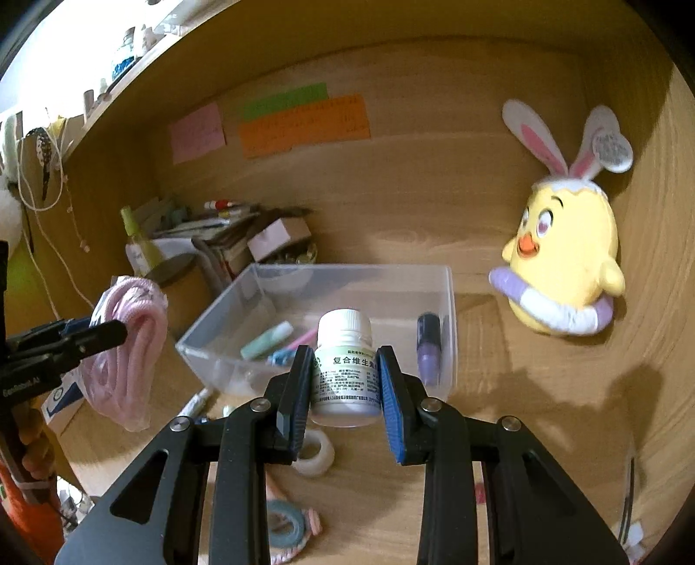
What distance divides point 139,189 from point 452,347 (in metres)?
0.615

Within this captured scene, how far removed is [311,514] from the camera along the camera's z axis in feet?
0.469

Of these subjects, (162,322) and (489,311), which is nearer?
(162,322)

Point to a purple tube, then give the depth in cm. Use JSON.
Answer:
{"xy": [428, 348], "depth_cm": 25.2}

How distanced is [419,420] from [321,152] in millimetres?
367

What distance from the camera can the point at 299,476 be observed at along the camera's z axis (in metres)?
0.185

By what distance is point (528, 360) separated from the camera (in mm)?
233

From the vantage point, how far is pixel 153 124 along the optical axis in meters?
0.358

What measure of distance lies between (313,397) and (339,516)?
5.63 inches

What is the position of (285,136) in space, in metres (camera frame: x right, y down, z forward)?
(-0.086, -0.226, 0.348)

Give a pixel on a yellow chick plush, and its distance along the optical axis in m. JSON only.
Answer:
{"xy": [565, 265], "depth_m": 0.189}

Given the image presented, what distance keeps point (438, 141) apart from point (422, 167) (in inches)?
1.71

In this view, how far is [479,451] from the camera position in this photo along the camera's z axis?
62mm

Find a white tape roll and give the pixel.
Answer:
(315, 454)

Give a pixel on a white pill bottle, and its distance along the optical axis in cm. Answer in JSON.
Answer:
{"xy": [345, 370], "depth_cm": 10.1}

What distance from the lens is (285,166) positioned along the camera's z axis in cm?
37.7

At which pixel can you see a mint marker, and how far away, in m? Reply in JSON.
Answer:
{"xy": [267, 339], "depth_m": 0.313}

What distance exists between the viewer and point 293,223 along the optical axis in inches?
15.09

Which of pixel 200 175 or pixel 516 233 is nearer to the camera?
pixel 516 233

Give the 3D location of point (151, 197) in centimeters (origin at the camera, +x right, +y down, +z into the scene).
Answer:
(-41.6, -19.7, 45.1)

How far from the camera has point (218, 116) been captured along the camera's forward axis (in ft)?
1.140

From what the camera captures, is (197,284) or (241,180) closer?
(197,284)
